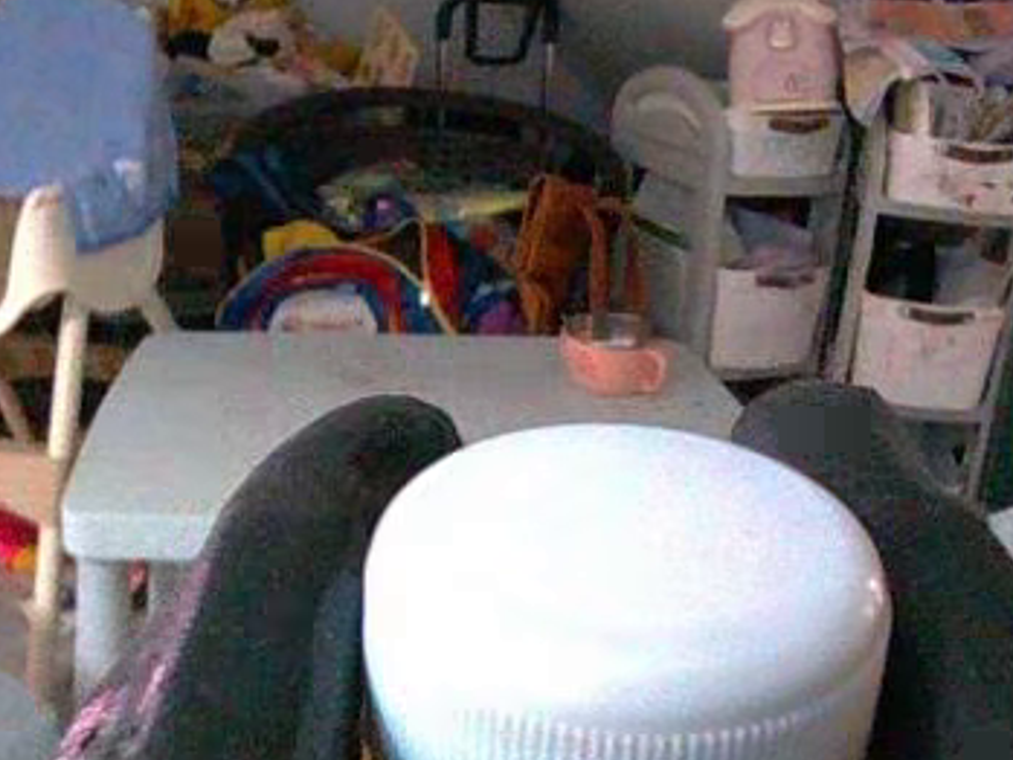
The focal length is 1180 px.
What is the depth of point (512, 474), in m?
0.07
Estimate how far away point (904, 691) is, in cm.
6.7
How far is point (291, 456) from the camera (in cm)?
7.9
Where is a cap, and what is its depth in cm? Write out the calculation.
Location: (622, 642)
Edge pixels: (370, 697), (878, 697)
Size in pixels = 878 − 370 = 508 px
True size ≈ 2.7 cm
Depth = focal length × true size / size in pixels = 1180 × 2.7 / 508 = 6.3 cm
